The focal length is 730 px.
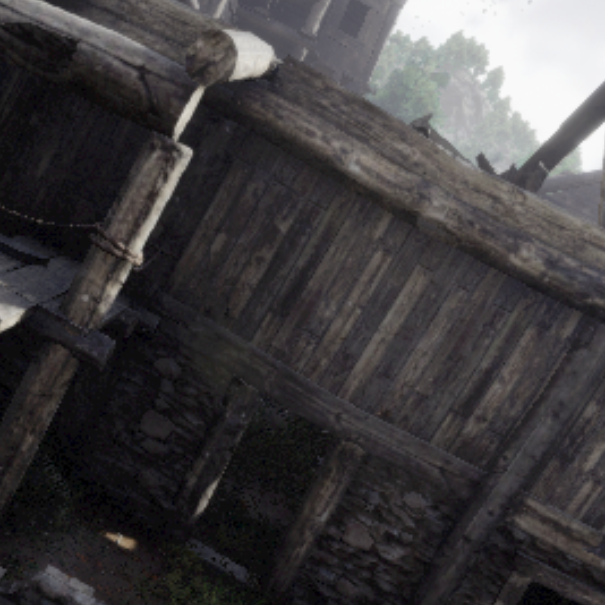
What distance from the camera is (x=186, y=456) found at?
345 inches

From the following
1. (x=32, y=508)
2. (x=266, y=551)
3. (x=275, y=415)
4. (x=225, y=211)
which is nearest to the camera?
(x=32, y=508)

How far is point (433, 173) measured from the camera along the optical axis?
8817mm

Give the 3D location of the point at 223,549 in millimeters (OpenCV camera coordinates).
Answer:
(-1068, 3395, 9550)

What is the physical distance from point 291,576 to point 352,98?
561cm

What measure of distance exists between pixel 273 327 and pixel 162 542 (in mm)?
3043

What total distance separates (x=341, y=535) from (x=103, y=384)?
3494 millimetres

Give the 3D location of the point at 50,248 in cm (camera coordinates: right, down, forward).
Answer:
(-296, -63, 839)

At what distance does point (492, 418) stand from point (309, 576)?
9.49 ft

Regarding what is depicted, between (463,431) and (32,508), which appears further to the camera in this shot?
(463,431)

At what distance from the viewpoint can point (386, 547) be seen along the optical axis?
887 cm

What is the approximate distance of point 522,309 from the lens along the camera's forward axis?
891 centimetres

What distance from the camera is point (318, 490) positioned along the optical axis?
8844 mm

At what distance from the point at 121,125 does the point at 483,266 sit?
4.39 m

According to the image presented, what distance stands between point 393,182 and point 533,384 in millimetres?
2777

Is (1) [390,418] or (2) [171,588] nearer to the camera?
(2) [171,588]

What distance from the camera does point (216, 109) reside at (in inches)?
339

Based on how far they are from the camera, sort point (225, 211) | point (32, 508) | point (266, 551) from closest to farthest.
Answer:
1. point (32, 508)
2. point (225, 211)
3. point (266, 551)

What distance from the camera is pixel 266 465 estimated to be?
1272 cm

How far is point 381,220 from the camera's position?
883 centimetres

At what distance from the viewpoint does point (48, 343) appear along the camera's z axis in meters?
6.50

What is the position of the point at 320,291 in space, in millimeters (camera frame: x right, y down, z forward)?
(155, -75, 8776)

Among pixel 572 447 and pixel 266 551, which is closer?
pixel 572 447
